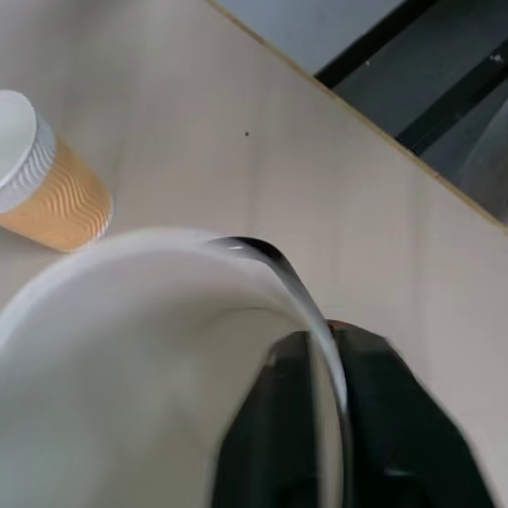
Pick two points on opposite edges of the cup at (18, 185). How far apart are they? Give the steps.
Real span ≈ 6.4 cm
Edges: (2, 226), (45, 122)
Span in pixels = √((45 − 2)² + (226 − 122)²) = 113 px
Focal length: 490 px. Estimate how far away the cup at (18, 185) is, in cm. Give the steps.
Depth = focal length × real span / span in pixels = 490 × 6.4 / 113 = 27.8 cm
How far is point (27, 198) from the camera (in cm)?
26.6
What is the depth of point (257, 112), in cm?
31.1
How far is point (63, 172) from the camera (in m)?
0.279
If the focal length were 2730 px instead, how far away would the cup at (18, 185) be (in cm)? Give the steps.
Depth = focal length × real span / span in pixels = 2730 × 6.4 / 113 = 154.6 cm
